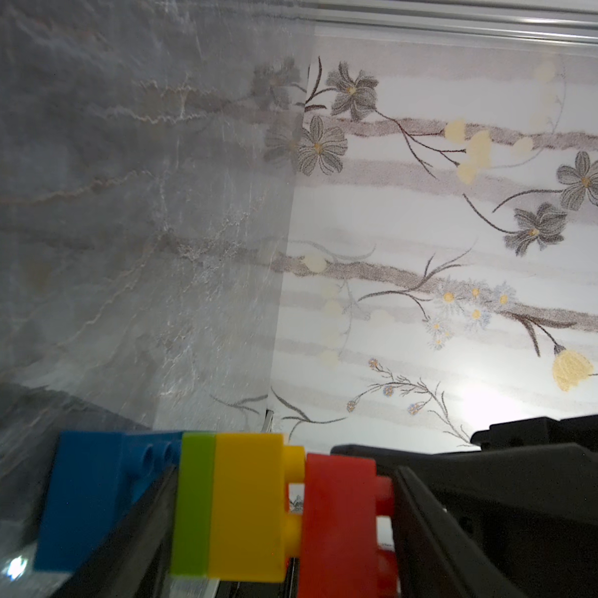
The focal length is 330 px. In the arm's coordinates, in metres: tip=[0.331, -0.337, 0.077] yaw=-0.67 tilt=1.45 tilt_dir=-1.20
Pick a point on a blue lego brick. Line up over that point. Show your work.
Blue lego brick: pixel (108, 466)
Going straight down, the gripper lands at: (281, 485)
Offset right in the image ≈ -0.002 m
Offset up in the image ≈ 0.006 m
Image right, in the arm's axes = (cos(yaw), sin(yaw)) = (cos(-0.67), sin(-0.67)) = (0.784, -0.621)
Image up, in the arm's axes = (-sin(yaw), cos(yaw)) = (0.621, 0.784)
Move = offset right * image right + offset up * image up = -0.002 * (0.784, -0.621) + 0.006 * (0.621, 0.784) = (0.002, 0.006) m
New position = tip + move = (0.331, -0.337) + (0.002, 0.006) = (0.333, -0.331) m
Length of the move = sqrt(0.002^2 + 0.006^2) = 0.006 m
Lined up to begin with (within 0.02 m)? 0.006 < 0.02, so yes
